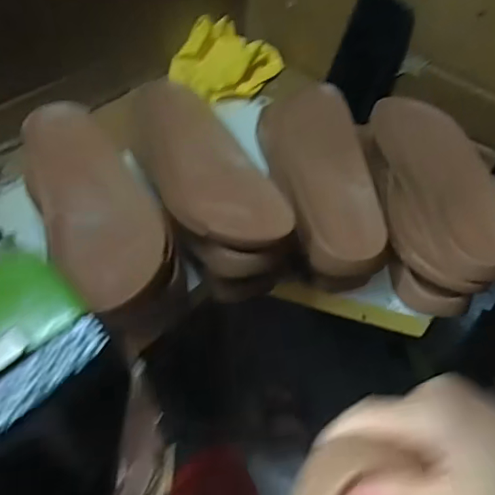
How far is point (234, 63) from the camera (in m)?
0.71
